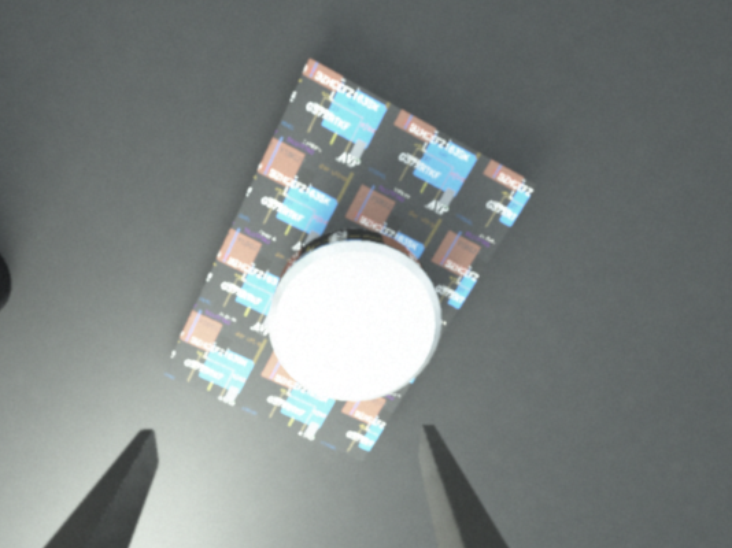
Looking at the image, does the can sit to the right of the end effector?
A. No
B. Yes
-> B
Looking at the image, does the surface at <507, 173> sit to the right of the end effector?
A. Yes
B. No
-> A
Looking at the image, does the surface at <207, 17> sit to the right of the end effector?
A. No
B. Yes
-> A
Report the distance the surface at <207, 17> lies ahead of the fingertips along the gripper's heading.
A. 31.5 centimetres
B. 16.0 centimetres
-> B
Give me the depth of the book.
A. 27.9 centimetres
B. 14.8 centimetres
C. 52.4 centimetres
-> A
